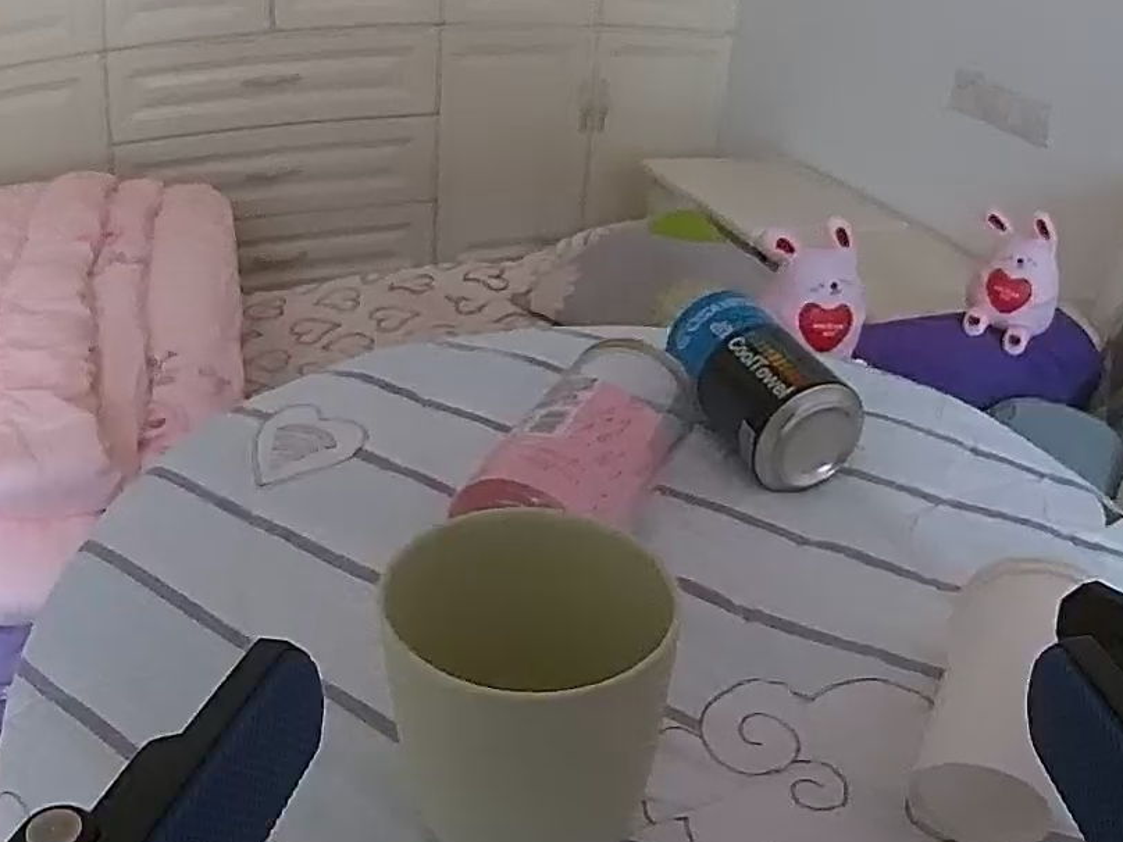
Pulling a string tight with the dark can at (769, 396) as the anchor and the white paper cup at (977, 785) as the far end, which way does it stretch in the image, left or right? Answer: right
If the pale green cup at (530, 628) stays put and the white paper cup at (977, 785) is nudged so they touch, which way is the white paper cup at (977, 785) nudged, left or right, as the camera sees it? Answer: left
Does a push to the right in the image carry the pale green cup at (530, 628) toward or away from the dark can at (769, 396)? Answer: toward
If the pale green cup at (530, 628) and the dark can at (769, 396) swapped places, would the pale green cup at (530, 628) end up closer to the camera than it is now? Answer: no
